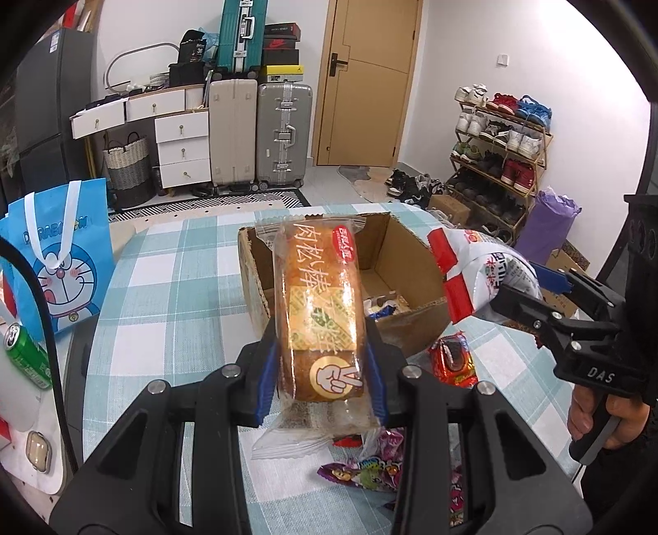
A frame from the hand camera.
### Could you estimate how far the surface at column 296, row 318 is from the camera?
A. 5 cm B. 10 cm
B. 10 cm

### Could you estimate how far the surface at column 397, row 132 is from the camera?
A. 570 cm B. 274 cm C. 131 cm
B. 274 cm

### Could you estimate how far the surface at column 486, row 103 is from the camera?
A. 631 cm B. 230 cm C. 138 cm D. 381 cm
C. 138 cm

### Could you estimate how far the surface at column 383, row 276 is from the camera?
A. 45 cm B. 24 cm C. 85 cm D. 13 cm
A. 45 cm

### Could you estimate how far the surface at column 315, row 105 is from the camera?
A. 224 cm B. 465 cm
A. 224 cm

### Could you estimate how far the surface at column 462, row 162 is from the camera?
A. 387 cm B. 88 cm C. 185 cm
C. 185 cm

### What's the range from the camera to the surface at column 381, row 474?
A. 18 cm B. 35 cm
A. 18 cm

